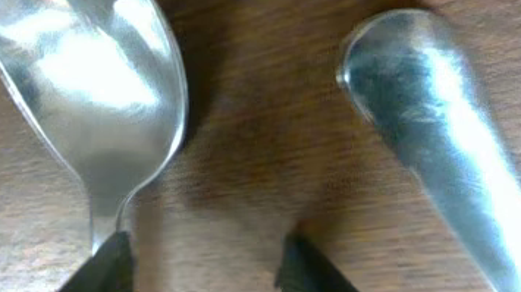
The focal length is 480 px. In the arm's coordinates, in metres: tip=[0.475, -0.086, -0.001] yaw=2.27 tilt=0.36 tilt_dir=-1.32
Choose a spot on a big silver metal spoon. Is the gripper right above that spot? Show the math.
Big silver metal spoon: at (407, 78)
Where the gripper would land: (218, 232)
Gap right in the picture ≈ 0.034 m
Gap up in the picture ≈ 0.038 m
Picture right, in the arm's axes = (cos(yaw), sin(yaw)) = (cos(2.27), sin(2.27)) = (-0.644, 0.765)
Picture up, in the arm's axes = (-sin(yaw), cos(yaw)) = (-0.765, -0.644)
Move = gap right * picture right + gap up * picture up = 0.034 * (-0.644, 0.765) + 0.038 * (-0.765, -0.644) = (-0.051, 0.002) m
New position = tip + move = (0.475, -0.086) + (-0.051, 0.002) = (0.424, -0.084) m
Distance to move = sqrt((-0.051)^2 + 0.002^2) = 0.051 m
Lined up (within 0.02 m)? 0.051 >= 0.02, so no
